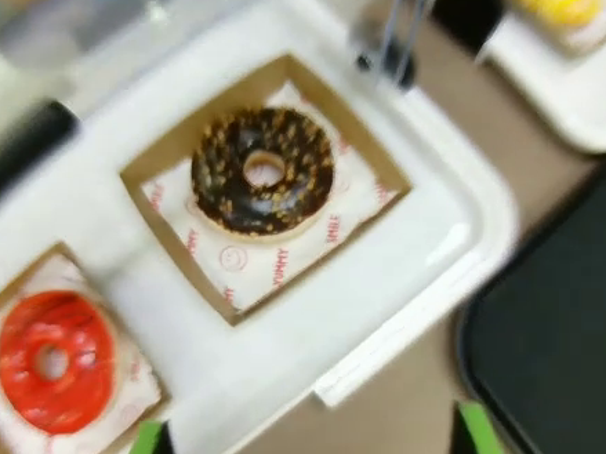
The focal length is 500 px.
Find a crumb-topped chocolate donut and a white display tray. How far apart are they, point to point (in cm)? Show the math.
Crumb-topped chocolate donut: at (274, 135), depth ≈ 30.9 cm
White display tray: at (341, 324), depth ≈ 31.7 cm
Difference in the image plane ≈ 12.7 cm
Depth difference = 31.7 - 30.9 = 0.8 cm
Straight-line distance = sqrt(difference in the image plane^2 + depth difference^2) = sqrt(12.7^2 + 0.8^2) = 12.7 cm
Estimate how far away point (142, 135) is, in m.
0.35
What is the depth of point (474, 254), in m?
0.31
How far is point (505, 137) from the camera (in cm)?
33.5
